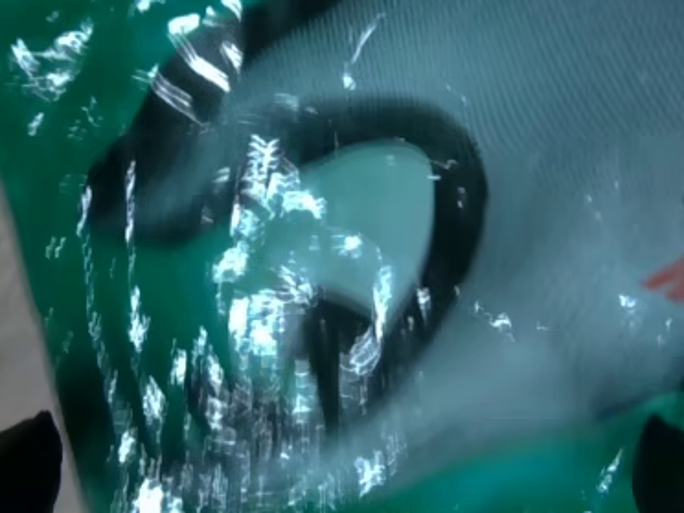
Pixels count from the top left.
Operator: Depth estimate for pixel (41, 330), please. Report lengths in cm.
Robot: Approximately 10.6 centimetres.
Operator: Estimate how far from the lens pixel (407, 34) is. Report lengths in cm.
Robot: I'd say 8.0 centimetres.
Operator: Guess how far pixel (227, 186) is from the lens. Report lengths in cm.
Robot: Its depth is about 9.0 centimetres.
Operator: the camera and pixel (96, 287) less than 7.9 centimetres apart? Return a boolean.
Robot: false
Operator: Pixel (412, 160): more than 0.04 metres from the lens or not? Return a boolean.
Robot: true
